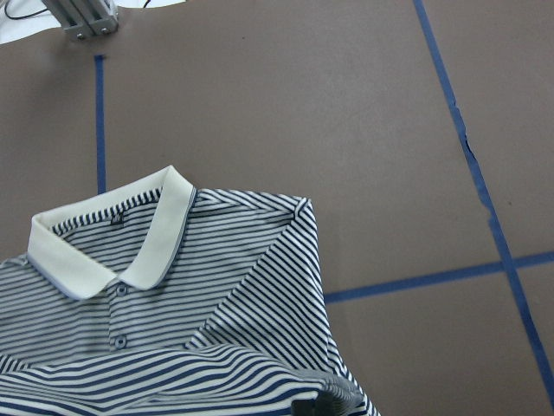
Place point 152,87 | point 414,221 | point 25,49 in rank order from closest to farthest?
1. point 414,221
2. point 152,87
3. point 25,49

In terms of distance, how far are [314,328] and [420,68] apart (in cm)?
30.9

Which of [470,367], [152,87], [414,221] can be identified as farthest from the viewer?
[152,87]

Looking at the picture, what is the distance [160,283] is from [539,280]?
1.190 feet

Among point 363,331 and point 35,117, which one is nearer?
point 363,331

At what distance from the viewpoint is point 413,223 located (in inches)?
15.74

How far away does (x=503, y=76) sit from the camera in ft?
1.438

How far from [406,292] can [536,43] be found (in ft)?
1.049

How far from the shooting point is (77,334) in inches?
15.61

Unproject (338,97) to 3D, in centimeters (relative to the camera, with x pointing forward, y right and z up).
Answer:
(45.3, 6.8, 12.4)

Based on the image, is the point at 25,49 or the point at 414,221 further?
the point at 25,49

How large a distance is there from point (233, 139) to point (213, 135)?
0.024 m

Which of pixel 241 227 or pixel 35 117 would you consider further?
pixel 35 117

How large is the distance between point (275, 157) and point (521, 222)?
0.254 metres

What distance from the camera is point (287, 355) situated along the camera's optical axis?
1.187ft

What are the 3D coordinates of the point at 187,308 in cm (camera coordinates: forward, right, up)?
(39.5, -8.9, -10.0)

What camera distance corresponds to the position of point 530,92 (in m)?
0.429

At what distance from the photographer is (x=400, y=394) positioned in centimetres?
35.4

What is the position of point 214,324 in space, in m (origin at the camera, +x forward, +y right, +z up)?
(0.377, -0.060, -0.111)

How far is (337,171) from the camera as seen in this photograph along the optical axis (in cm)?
42.6

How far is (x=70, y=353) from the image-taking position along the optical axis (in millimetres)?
390

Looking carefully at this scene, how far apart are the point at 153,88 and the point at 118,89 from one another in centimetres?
4.5

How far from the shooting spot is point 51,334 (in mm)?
399
